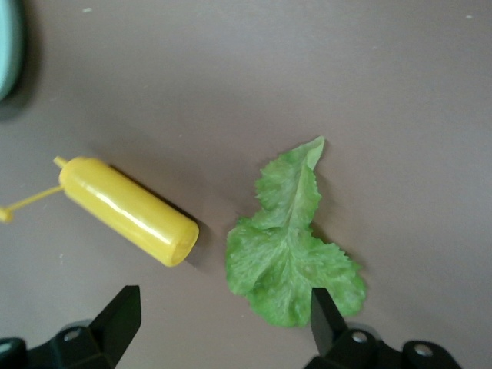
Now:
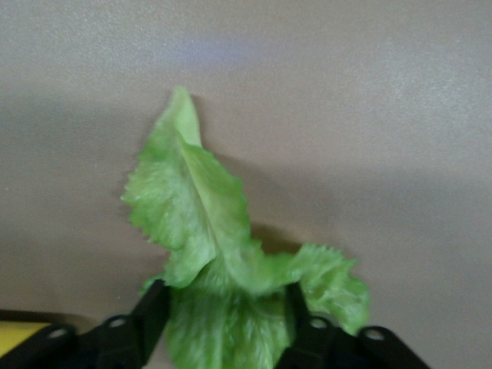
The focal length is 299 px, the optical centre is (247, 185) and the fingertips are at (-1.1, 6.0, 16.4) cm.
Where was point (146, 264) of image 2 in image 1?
[242, 207]
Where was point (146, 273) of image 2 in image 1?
[240, 212]
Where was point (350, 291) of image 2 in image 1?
[353, 284]
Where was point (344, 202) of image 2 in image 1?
[374, 232]
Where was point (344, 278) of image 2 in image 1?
[351, 275]
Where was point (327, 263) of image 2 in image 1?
[340, 262]
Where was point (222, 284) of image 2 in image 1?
[280, 242]
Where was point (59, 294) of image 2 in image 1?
[204, 209]
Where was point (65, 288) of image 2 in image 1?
[207, 207]
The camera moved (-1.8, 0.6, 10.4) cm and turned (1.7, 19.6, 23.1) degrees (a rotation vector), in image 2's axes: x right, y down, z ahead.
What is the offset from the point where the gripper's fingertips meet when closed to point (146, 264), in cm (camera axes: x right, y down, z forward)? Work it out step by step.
Match in image 1: (242, 207)
Lens distortion: small
Without the rotation = (242, 207) rotated by (-1.7, -19.6, -23.1) degrees = (150, 239)
Disparity in y = 239 − 264 = -25 px
Pixels from centre = 239 − 185 = 54 px
Depth = (focal length × move down − pixels from centre × move ahead) ÷ disparity = (299 × 0.6 − 54 × 10.4) ÷ (-25) = (179.4 − 561.6) ÷ (-25) = -382.2 ÷ (-25) = 15.3 cm
Right of the camera = (x − centre x) × depth ÷ focal length = (146 − 247) × 15.3 ÷ 299 = -5.2 cm
Down from the camera = (y − centre y) × depth ÷ focal length = (264 − 185) × 15.3 ÷ 299 = 4.0 cm
From the fingertips = (right, down, depth) − fingertips = (-5.2, 4.0, 15.3) − (-1.1, 6.0, 16.4) = (-4.1, -2.0, -1.1) cm
Between the fingers? no
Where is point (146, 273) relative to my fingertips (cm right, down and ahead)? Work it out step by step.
Match in image 1: (240, 212)
Lens distortion: small
Without the rotation = (240, 212) rotated by (-1.7, -19.6, -23.1) degrees = (150, 245)
Disparity in y = 245 − 273 = -28 px
Pixels from centre = 245 − 185 = 60 px
Depth = (focal length × move down − pixels from centre × move ahead) ÷ disparity = (299 × 0.6 − 60 × 10.4) ÷ (-28) = (179.4 − 624) ÷ (-28) = -444.6 ÷ (-28) = 15.9 cm
Right of the camera = (x − centre x) × depth ÷ focal length = (146 − 247) × 15.9 ÷ 299 = -5.4 cm
Down from the camera = (y − centre y) × depth ÷ focal length = (273 − 185) × 15.9 ÷ 299 = 4.7 cm
From the fingertips = (right, down, depth) − fingertips = (-5.4, 4.7, 15.9) − (-1.1, 6.0, 16.4) = (-4.3, -1.3, -0.5) cm
Between the fingers? maybe
